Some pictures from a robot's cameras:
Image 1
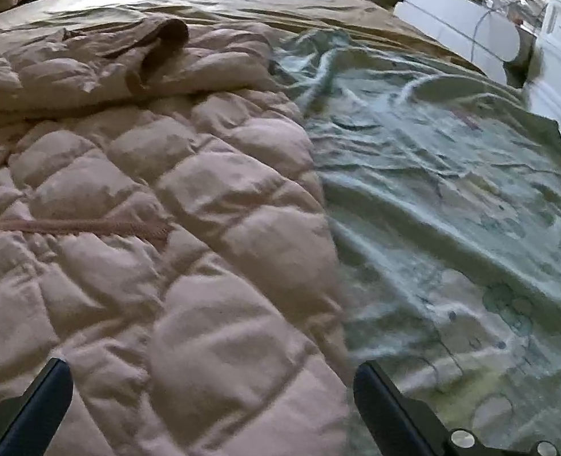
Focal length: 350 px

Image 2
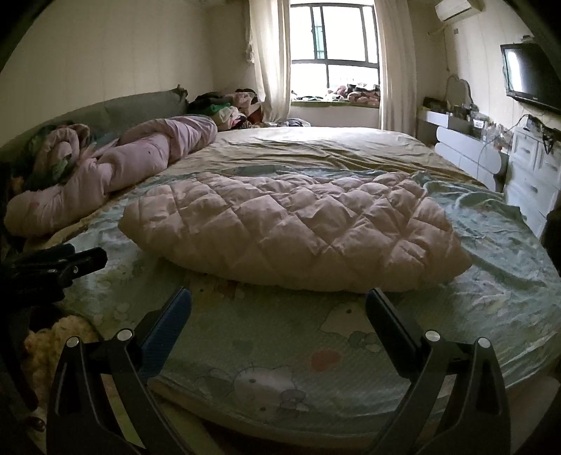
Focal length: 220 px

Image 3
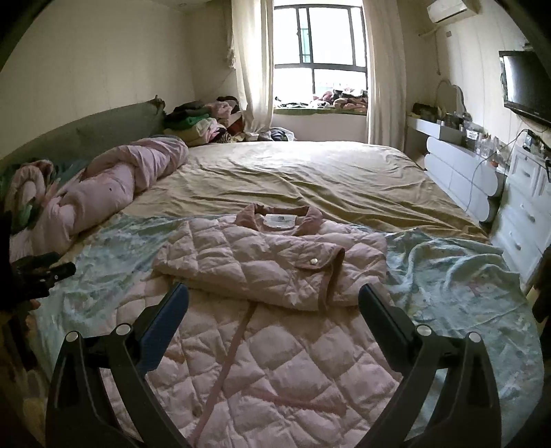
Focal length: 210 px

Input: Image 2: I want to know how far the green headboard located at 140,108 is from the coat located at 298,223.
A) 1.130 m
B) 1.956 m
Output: B
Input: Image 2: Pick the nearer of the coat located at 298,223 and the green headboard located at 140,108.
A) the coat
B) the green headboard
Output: A
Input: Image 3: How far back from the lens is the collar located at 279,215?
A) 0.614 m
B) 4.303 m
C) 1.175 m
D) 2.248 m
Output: A
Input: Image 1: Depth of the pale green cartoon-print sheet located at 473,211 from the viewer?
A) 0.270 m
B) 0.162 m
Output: A
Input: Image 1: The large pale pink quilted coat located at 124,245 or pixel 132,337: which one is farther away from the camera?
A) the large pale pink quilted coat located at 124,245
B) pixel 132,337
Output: A
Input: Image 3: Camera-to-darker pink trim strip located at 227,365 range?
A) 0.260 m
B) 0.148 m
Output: A
